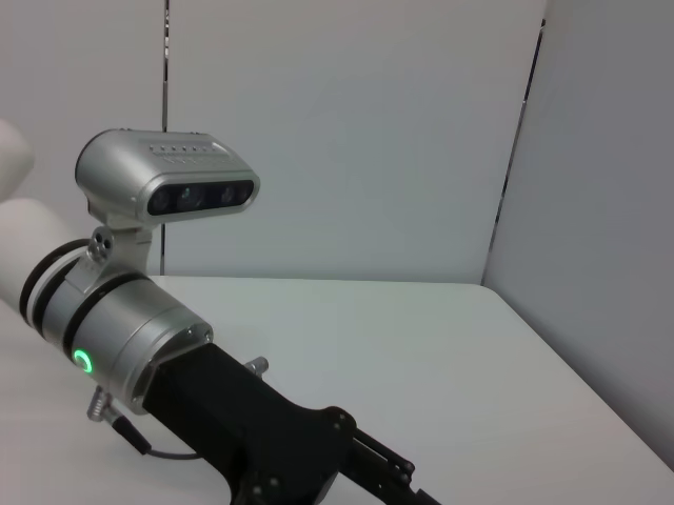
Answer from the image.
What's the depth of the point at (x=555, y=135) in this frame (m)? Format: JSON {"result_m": 0.678}
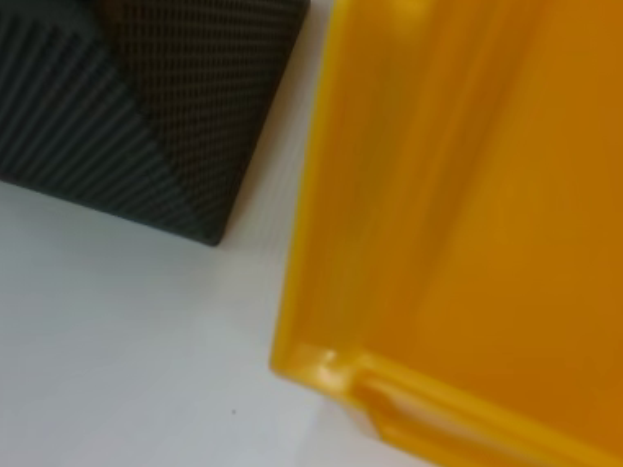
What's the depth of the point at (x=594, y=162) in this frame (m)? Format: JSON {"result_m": 0.229}
